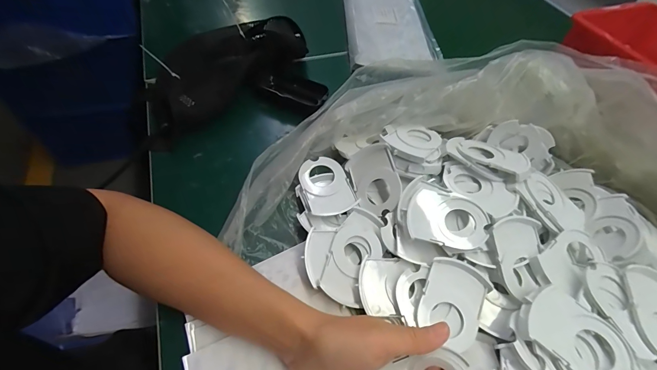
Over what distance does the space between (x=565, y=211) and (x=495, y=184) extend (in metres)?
0.082

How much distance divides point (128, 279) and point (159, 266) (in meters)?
0.033

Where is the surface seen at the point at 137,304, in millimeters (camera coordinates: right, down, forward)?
(-640, 401, 1034)

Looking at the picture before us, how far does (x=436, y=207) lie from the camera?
12.34 inches

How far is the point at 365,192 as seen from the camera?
0.358 m

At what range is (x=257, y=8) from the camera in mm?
665

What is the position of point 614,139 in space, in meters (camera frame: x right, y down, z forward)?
(0.348, -0.055, 0.376)

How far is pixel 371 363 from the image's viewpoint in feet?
0.719

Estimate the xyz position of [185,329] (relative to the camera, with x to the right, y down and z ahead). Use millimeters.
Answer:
(-126, 128, 274)

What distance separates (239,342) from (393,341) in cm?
13.8

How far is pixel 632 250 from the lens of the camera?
0.966ft

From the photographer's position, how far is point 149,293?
27.2 cm

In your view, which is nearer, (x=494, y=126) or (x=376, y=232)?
(x=376, y=232)

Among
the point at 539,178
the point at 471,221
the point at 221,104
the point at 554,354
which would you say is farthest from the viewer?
the point at 221,104

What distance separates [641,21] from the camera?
546 millimetres

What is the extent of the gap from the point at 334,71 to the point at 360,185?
25.9cm

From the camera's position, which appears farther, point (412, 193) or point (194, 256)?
point (412, 193)

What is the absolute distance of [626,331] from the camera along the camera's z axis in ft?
0.842

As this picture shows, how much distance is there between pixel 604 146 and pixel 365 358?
1.311 feet

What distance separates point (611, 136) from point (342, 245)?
0.359m

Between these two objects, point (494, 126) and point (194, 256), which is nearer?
point (194, 256)

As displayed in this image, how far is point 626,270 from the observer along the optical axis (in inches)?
10.96

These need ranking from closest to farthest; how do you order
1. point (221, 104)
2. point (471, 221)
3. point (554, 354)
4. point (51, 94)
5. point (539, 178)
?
point (554, 354)
point (471, 221)
point (539, 178)
point (221, 104)
point (51, 94)
